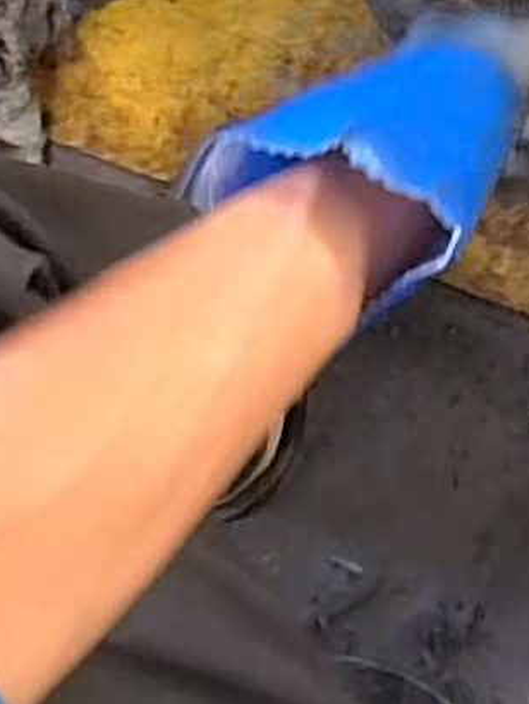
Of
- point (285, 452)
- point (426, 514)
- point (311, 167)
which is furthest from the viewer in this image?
point (426, 514)

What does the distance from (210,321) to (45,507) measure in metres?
0.075

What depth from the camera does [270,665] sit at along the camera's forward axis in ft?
1.420

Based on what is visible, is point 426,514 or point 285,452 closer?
point 285,452

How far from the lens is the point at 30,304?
1.103 ft

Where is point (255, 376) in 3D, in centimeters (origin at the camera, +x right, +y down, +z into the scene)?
(-0.2, 0.7, 32.9)

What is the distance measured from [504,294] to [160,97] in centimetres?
29.5

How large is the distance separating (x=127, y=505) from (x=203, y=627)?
0.128m

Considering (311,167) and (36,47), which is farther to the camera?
(36,47)

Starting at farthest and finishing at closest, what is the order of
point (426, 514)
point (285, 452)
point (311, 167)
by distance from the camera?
1. point (426, 514)
2. point (285, 452)
3. point (311, 167)

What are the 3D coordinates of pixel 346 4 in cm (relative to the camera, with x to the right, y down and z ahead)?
(5.9, -25.5, 70.1)

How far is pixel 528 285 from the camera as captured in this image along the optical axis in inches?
28.64

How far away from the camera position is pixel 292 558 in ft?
2.507

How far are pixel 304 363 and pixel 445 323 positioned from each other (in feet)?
1.381

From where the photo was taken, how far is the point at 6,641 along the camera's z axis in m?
0.270

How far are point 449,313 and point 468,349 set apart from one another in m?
0.031

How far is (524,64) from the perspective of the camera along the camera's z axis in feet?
1.320

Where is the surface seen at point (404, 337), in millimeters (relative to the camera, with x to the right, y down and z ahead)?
(107, -12, 757)

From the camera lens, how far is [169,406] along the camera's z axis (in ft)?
0.993

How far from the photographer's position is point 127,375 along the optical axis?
0.296 metres

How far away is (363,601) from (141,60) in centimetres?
43.0

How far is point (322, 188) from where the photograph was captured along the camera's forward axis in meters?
0.352
